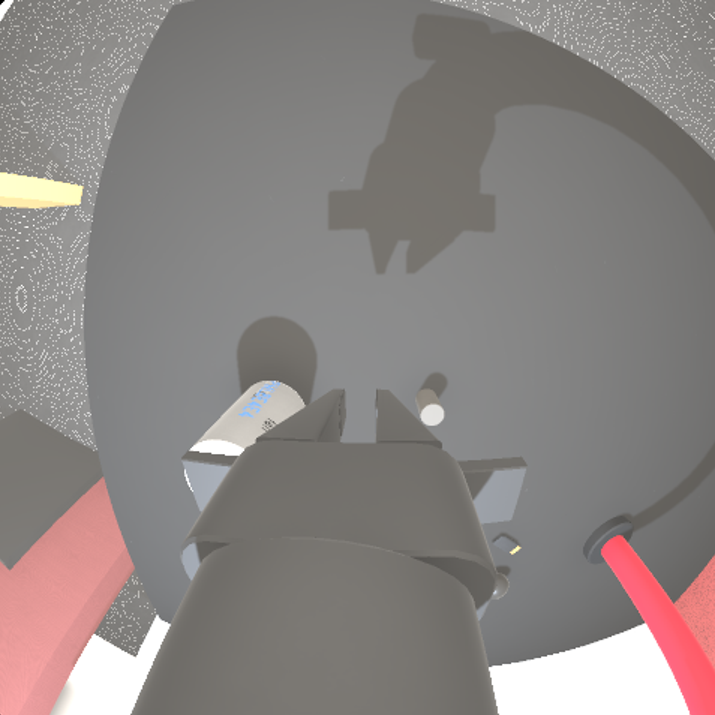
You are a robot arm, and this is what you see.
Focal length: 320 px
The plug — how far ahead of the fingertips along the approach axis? 118 millimeters
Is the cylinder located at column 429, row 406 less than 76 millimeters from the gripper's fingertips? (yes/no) No
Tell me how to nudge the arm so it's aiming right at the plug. Right by 169 millimeters and down by 259 millimeters
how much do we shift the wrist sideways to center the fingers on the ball Right by 171 millimeters
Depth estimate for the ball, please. 338 millimeters
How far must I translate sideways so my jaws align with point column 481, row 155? Right by 99 millimeters
